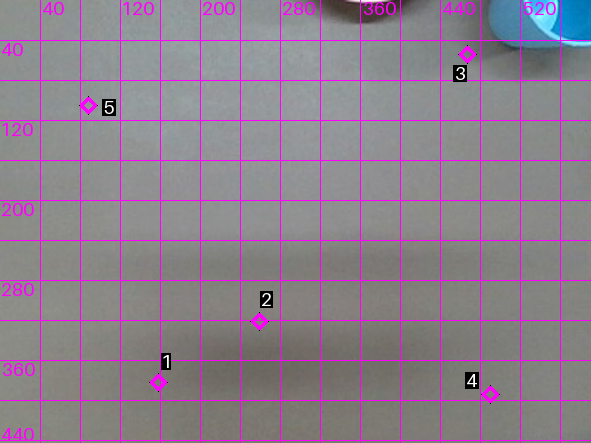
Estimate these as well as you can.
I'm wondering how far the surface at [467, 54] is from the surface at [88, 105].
about 311 mm

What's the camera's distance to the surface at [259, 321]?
about 551 mm

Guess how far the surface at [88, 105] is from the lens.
about 523 mm

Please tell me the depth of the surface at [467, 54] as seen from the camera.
about 532 mm

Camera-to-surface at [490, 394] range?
about 568 mm

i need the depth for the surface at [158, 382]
about 554 mm

